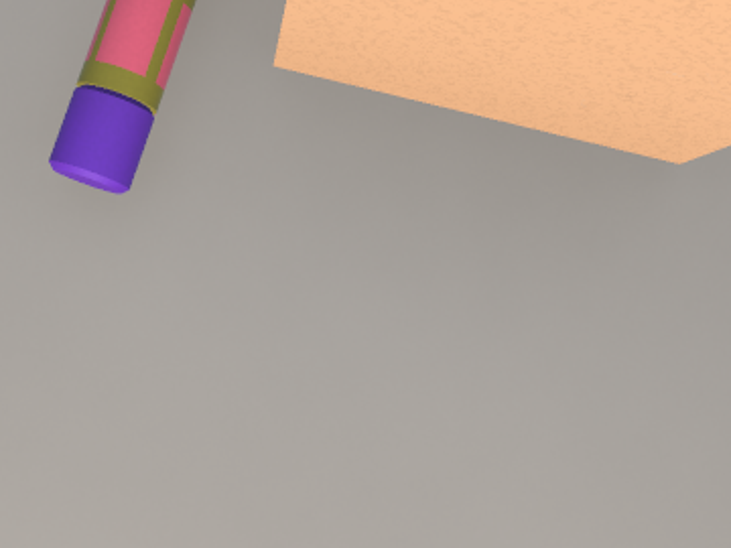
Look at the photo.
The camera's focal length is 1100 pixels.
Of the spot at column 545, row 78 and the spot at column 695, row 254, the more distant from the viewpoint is the spot at column 695, row 254.
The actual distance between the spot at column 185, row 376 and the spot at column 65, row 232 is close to 32 mm.
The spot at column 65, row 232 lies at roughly 182 mm from the camera.
